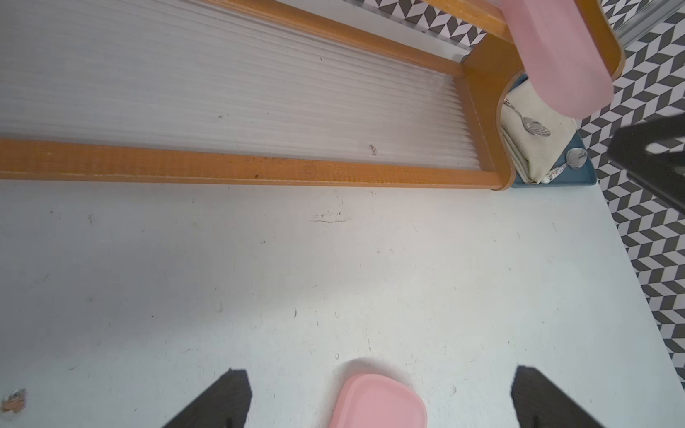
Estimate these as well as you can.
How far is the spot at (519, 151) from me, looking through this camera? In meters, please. About 0.416 m
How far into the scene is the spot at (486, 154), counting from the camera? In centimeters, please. About 37.7 cm
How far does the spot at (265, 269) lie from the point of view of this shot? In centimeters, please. About 22.7 cm
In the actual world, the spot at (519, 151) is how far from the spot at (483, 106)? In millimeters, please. About 100 mm
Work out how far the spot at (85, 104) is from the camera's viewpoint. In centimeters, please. About 21.0 cm
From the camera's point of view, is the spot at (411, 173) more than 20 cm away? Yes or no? Yes
